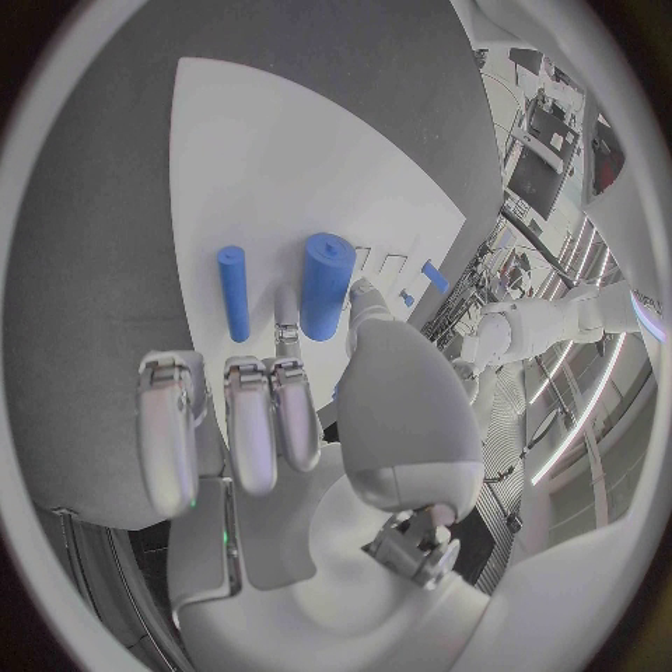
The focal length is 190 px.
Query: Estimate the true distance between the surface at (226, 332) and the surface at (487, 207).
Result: About 22.1 inches.
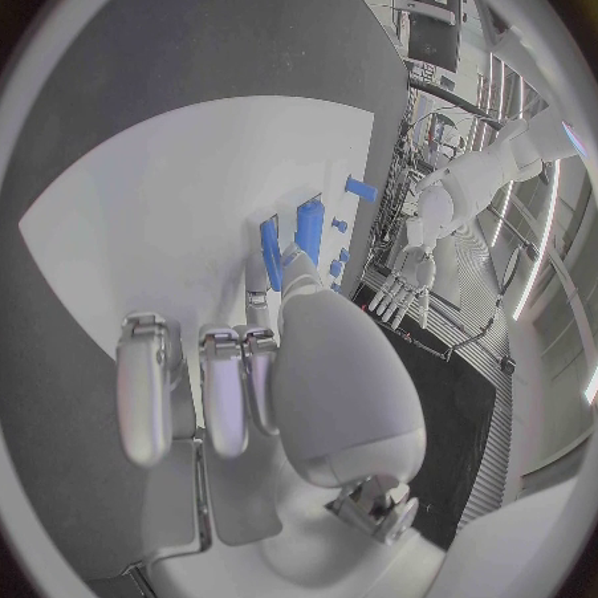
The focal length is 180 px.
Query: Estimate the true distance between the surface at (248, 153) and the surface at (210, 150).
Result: About 1.1 inches.
